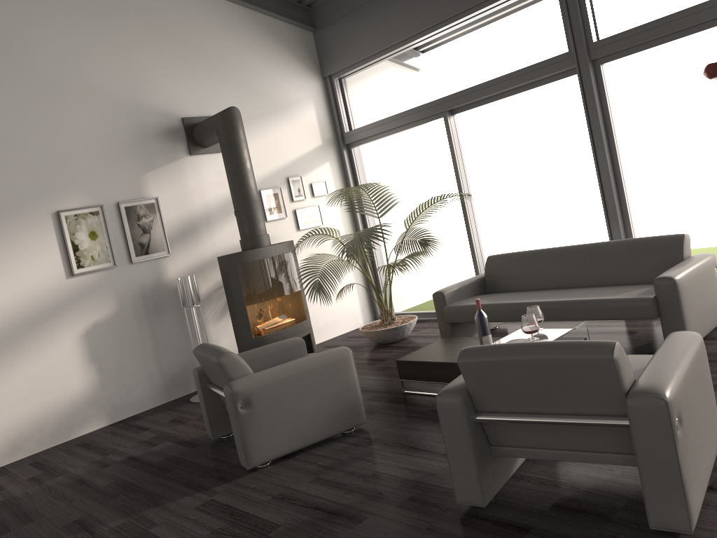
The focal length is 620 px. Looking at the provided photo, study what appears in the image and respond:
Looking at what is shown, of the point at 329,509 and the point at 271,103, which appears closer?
the point at 329,509

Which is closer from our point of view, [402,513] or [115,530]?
[402,513]

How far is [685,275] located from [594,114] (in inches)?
69.5

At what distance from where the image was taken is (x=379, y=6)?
22.1 feet

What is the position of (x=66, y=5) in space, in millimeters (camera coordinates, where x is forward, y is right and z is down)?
(5604, -2640, -2164)

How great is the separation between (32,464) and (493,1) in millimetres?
5567

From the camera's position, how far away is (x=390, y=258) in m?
8.07

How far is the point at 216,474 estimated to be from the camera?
374cm

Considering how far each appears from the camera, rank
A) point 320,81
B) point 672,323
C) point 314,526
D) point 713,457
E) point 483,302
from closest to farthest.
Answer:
point 713,457
point 314,526
point 672,323
point 483,302
point 320,81

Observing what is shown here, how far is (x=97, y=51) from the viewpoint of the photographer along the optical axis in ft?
18.9

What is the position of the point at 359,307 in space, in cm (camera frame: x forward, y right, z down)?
(761, 1, 76)

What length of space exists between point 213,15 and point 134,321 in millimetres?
3338

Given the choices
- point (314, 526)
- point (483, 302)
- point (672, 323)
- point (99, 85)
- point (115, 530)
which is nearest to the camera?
point (314, 526)

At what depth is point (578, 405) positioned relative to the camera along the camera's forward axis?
2.38 meters

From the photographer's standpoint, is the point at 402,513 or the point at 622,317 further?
the point at 622,317

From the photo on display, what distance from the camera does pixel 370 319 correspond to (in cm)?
772

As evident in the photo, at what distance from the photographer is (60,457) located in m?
4.80

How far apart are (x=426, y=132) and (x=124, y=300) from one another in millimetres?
4907

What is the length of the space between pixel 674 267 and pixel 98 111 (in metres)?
4.98

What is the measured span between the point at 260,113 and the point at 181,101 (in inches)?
37.8

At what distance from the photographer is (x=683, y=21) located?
15.4ft

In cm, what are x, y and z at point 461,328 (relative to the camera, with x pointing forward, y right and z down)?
(556, 92, 75)

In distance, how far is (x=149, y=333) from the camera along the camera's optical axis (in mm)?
5800
